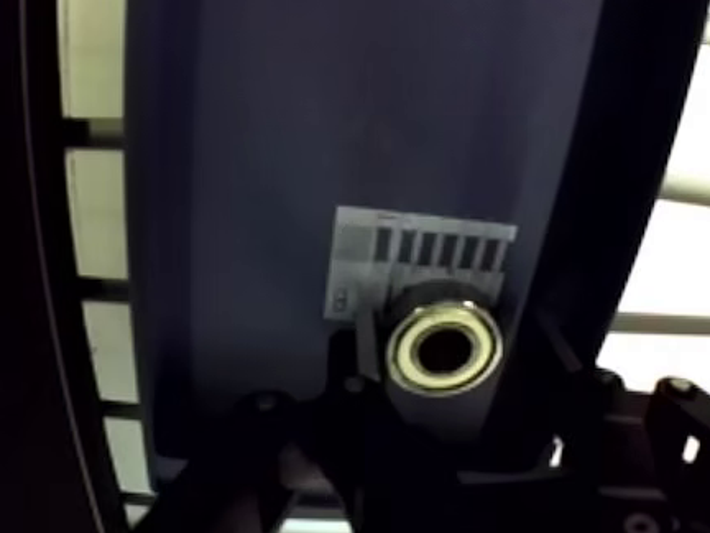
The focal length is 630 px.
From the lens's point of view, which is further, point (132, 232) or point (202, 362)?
point (202, 362)

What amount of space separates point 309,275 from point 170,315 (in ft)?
0.136

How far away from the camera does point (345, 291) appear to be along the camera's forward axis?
7.03 inches

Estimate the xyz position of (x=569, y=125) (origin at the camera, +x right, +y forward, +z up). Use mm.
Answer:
(57, 157, 37)

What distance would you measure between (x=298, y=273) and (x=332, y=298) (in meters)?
0.013

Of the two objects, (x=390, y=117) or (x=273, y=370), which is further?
(x=273, y=370)

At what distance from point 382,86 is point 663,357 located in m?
0.143

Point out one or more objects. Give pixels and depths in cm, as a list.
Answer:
- pale striped label [421,254]: 17.4 cm
- dark blue tray [304,137]: 15.6 cm
- small steel bearing [446,351]: 18.1 cm

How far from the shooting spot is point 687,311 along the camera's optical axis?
7.85 inches

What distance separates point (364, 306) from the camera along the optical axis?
0.179m

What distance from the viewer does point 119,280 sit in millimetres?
183

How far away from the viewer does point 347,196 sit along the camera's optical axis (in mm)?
164

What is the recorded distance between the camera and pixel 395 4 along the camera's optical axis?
140 mm

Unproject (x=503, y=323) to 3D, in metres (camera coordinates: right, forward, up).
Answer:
(0.045, 0.187, -0.017)

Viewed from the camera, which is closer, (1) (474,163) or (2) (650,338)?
(1) (474,163)

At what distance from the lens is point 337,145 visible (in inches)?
6.20

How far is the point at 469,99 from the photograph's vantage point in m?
0.153

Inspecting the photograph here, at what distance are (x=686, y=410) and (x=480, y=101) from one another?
8.9 cm
